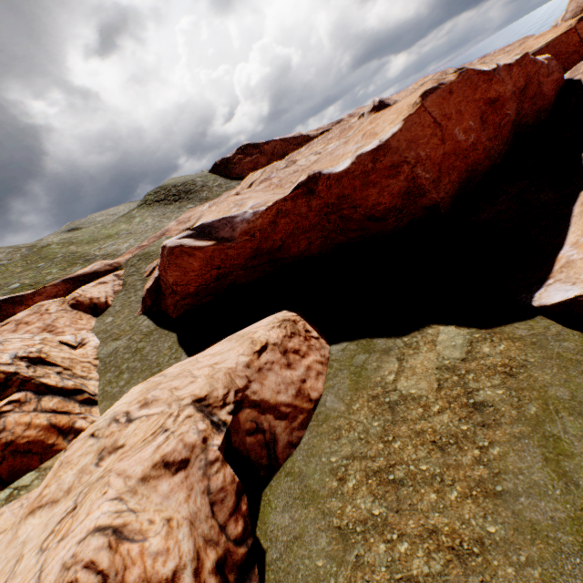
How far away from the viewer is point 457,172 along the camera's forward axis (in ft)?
71.1

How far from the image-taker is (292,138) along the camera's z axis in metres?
61.8

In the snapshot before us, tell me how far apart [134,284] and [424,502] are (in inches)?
1180

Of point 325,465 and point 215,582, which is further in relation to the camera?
point 325,465

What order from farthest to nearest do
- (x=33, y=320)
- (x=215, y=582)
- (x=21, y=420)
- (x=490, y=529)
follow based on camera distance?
(x=33, y=320) → (x=21, y=420) → (x=490, y=529) → (x=215, y=582)

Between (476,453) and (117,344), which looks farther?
(117,344)

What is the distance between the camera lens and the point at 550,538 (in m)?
7.64

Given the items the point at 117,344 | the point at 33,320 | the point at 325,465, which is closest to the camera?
the point at 325,465

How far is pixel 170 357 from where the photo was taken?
61.7 feet

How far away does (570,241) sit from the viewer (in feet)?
46.5

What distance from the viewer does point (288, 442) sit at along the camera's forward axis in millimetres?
11648

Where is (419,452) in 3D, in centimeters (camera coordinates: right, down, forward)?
(449, 564, 1023)

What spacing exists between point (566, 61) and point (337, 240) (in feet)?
121

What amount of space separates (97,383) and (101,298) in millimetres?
11651

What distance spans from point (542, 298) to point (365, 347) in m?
8.20

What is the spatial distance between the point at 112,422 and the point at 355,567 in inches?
388

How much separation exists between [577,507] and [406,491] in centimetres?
439

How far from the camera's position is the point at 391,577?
7.79m

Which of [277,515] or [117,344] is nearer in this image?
[277,515]

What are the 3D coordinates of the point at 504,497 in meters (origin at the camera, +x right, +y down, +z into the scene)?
(6.25, 6.07, 8.57)

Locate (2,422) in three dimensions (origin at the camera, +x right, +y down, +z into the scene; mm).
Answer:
(-13534, 6117, 13641)

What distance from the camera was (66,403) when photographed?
632 inches

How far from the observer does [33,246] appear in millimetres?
51438
